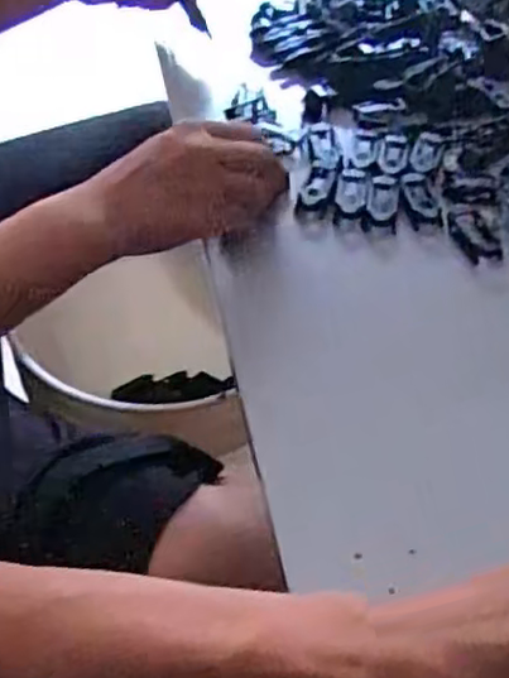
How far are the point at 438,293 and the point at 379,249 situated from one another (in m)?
0.054

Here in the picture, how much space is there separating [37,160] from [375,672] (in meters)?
0.644

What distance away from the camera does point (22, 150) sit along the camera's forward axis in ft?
2.717

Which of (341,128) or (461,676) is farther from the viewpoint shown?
(341,128)

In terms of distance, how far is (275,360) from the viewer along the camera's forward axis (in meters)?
0.539

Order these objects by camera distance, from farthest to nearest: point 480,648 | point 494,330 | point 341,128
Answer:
point 341,128, point 494,330, point 480,648

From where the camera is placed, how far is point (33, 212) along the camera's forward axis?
0.516m

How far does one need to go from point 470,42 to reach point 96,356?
600mm

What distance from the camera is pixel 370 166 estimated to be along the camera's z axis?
0.594m

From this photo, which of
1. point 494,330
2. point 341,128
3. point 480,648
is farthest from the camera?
point 341,128

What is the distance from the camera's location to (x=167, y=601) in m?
0.336

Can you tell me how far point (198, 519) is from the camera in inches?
19.96

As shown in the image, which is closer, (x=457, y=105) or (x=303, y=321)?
(x=303, y=321)

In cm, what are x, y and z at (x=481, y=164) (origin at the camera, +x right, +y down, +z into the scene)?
(17.0, -13.0, 59.9)

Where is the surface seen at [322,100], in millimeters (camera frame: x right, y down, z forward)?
(57, -196, 668)

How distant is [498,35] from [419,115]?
132 mm

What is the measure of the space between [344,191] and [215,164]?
0.345 feet

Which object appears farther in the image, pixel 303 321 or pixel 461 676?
pixel 303 321

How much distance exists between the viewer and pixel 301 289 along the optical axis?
54.8 cm

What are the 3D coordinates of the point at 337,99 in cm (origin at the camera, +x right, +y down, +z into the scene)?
(6.9, -19.7, 66.8)

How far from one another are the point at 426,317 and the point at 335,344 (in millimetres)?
61

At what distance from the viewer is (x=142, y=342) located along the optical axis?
1.065 metres

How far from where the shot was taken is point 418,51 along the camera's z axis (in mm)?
691
